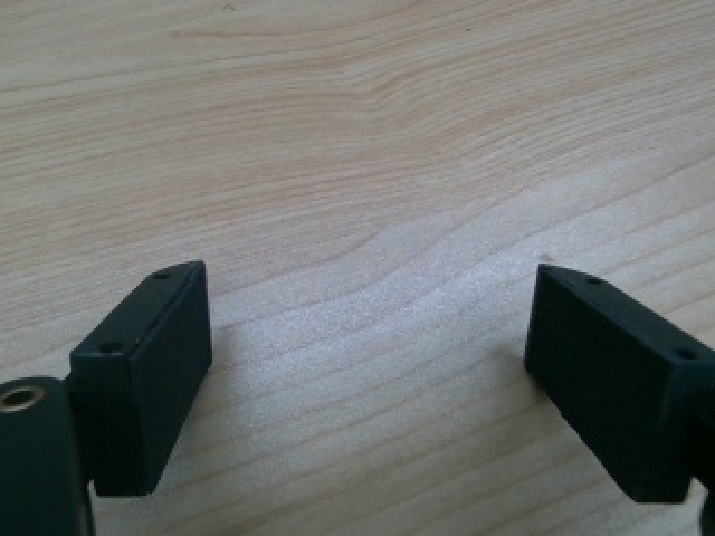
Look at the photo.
From where the camera is, is the surface at x=584, y=494 the more distant one compared to the surface at x=103, y=137? -> No
From where the camera is, is the surface at x=597, y=311 the more distant one compared to the surface at x=258, y=269? -> No
I'd like the distance from the camera to the surface at x=678, y=260. Report lengths in cm. -> 12.4
